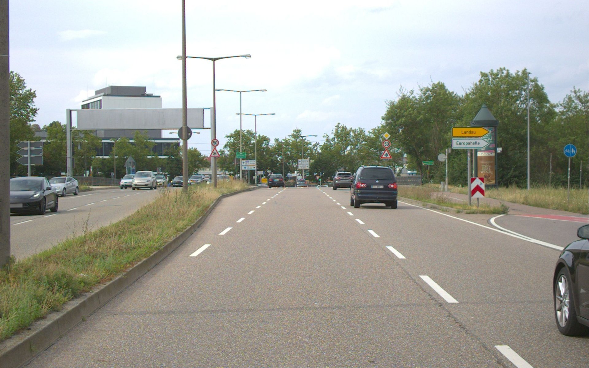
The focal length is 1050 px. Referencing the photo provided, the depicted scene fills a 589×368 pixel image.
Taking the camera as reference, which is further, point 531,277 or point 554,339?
point 531,277

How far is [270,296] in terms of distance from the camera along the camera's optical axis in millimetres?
12399

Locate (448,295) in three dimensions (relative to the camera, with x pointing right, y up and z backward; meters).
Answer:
(1.87, -1.37, -12.57)

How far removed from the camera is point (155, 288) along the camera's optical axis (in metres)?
13.1

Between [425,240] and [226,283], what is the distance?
9558mm

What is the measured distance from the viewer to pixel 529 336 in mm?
9568

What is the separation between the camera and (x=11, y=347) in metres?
7.77

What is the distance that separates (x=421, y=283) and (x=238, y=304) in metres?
3.17

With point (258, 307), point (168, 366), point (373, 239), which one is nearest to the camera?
point (168, 366)

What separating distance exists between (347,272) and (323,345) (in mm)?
6365

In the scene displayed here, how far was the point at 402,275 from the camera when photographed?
48.9 feet

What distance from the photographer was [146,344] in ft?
30.0

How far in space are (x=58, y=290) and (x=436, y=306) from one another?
4256 mm

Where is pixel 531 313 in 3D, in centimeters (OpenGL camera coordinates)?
(254, -141, -1116)

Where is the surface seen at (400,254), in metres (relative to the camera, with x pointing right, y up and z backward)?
(1.92, -1.31, -18.64)

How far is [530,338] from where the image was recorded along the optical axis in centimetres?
950

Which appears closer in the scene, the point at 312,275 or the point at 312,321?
the point at 312,321

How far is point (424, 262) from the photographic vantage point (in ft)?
56.4

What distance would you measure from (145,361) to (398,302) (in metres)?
4.37

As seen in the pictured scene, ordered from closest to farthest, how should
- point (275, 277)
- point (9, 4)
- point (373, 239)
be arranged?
point (9, 4) < point (275, 277) < point (373, 239)

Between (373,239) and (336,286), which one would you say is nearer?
(336,286)

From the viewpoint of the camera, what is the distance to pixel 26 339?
816cm

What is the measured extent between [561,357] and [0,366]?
436cm
